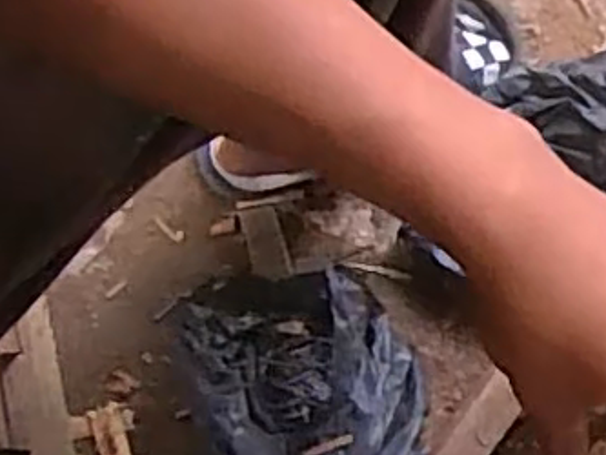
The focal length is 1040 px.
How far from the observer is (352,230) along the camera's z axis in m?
0.878

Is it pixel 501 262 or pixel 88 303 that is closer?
pixel 501 262

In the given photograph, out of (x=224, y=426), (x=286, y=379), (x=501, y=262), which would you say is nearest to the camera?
(x=501, y=262)

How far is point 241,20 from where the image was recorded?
33.3 cm

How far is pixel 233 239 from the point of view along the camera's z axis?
887 millimetres

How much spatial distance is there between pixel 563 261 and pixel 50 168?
0.723ft

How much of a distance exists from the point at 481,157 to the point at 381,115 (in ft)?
0.121

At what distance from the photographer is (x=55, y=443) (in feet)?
2.787

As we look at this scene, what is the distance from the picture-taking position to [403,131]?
34.1 centimetres

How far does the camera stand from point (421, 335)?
87.0 centimetres

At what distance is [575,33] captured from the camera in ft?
2.957

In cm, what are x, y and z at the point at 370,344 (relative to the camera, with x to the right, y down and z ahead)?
(5.2, 8.9, 79.5)

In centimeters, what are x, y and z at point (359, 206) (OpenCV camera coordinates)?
(4.8, -1.8, 87.9)

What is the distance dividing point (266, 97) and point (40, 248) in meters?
0.159

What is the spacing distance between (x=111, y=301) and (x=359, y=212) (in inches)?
8.62

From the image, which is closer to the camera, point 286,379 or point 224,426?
point 224,426

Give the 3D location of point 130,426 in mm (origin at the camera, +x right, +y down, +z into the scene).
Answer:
(-140, 162, 874)

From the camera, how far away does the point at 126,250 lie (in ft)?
2.928

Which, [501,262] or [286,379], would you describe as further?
[286,379]

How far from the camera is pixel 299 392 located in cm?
85.3

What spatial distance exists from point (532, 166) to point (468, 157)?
0.99 inches

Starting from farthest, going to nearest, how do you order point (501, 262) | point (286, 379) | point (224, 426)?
point (286, 379)
point (224, 426)
point (501, 262)
